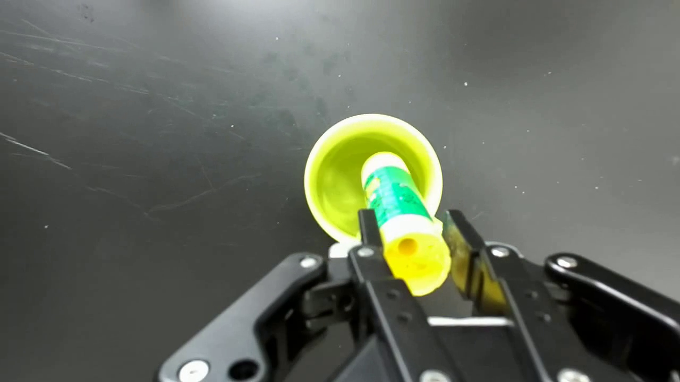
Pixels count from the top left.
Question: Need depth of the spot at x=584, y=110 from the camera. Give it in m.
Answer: Approximately 0.342 m.

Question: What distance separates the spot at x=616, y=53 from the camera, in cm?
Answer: Approximately 34.5 cm.

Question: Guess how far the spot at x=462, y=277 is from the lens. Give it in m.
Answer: Approximately 0.144 m.

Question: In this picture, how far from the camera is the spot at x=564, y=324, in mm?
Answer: Approximately 87 mm.

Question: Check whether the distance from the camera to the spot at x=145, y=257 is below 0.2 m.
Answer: No.

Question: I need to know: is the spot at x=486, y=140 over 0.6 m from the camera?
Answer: No.

